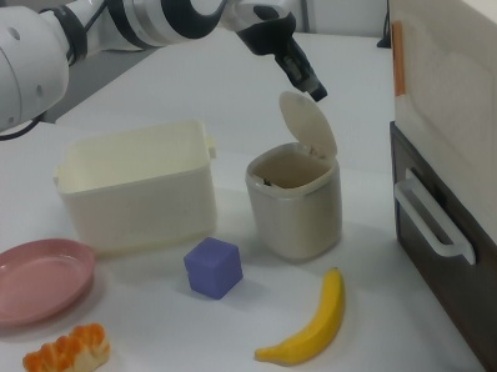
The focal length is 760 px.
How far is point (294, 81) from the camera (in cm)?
100.1
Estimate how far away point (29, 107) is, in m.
0.698
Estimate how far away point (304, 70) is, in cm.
100.0
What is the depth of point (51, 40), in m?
0.705
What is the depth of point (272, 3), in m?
0.905
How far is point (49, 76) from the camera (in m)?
0.701
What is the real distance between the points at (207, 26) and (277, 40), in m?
0.140
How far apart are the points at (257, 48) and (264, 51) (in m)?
0.010
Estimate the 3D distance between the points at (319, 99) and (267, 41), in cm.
14.3
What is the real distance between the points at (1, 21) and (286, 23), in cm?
40.2
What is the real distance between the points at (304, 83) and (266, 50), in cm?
6.9
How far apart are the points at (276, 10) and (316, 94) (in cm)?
19.4
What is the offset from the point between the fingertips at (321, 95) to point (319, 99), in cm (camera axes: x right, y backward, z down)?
-0.4, 1.2, 0.7
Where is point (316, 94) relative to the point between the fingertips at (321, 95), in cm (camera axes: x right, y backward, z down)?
-0.8, 2.1, 0.1
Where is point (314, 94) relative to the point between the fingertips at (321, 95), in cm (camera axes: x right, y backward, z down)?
-1.2, 2.2, 0.1
